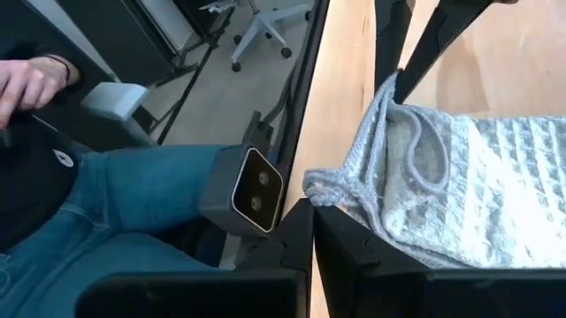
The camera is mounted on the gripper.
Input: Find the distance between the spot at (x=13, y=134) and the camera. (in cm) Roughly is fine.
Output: 47
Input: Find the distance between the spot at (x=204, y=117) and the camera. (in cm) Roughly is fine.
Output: 175
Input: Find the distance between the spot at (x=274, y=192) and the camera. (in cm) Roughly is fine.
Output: 19
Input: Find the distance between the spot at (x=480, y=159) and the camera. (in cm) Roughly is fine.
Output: 13
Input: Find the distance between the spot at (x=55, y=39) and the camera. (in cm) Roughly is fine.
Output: 149
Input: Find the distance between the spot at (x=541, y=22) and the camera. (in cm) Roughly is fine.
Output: 20
